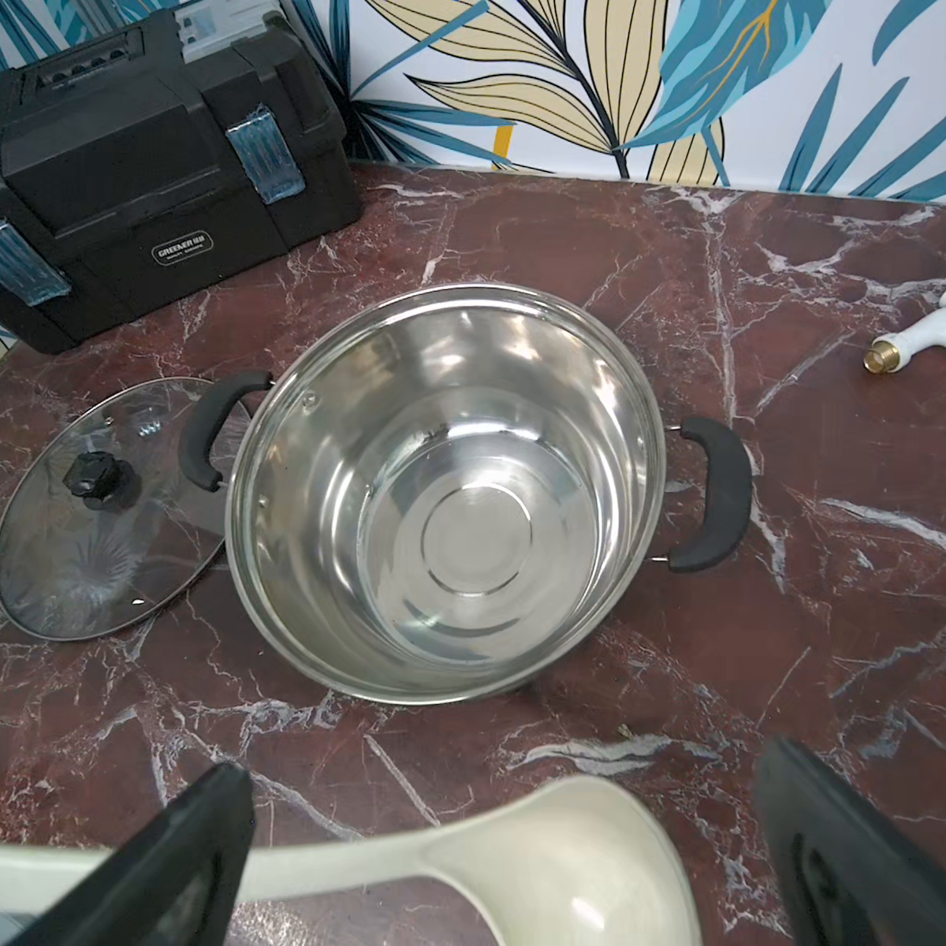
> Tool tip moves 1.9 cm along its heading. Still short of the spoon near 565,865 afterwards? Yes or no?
Yes
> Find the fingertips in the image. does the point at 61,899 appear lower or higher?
Lower
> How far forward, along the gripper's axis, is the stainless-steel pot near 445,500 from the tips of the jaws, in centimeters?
31.1 cm
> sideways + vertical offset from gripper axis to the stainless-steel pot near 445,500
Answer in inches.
Left: 1.9 in and down: 5.1 in
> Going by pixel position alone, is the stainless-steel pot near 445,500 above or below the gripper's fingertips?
Above
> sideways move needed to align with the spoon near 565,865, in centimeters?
Right: 2.2 cm
